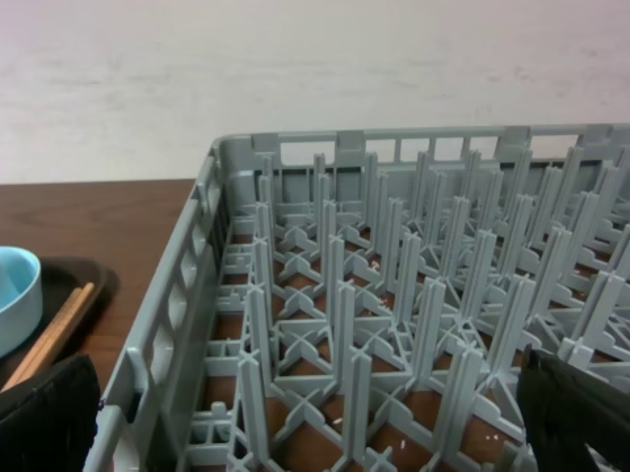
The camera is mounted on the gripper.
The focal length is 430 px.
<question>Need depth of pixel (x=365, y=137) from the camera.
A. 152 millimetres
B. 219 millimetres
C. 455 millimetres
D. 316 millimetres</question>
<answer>C</answer>
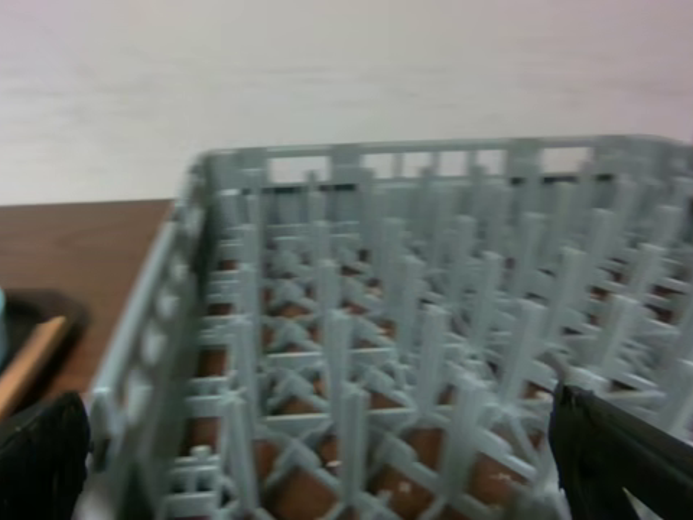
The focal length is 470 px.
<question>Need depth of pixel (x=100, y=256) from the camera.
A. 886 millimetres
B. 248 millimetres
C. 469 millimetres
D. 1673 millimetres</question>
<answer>C</answer>
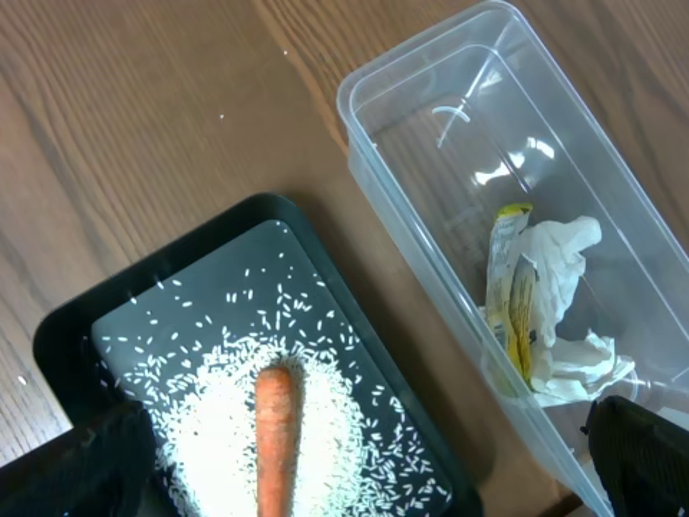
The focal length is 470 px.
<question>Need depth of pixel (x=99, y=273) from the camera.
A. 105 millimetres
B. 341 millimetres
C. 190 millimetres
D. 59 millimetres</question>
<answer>B</answer>
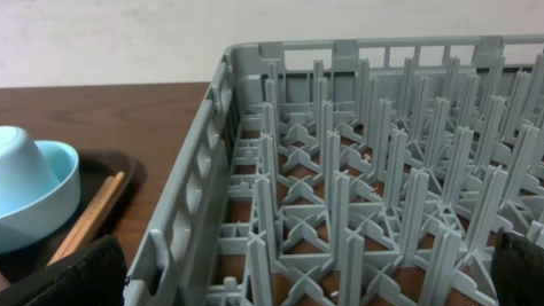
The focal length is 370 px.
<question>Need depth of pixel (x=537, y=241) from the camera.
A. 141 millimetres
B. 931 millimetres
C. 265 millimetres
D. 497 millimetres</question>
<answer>C</answer>
